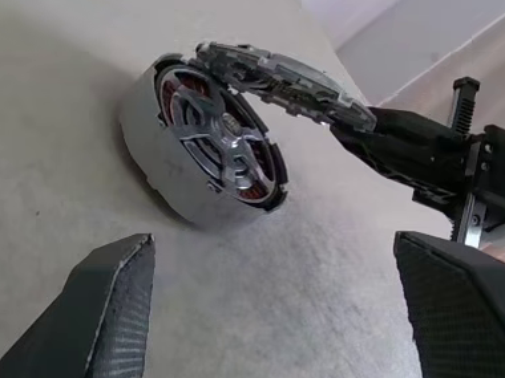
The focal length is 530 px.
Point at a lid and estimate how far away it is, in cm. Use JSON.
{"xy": [283, 86], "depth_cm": 25.5}
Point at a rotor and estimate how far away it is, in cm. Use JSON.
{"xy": [223, 141], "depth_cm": 24.4}
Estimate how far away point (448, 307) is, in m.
0.081
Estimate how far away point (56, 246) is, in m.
0.187
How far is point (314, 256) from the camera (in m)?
0.332
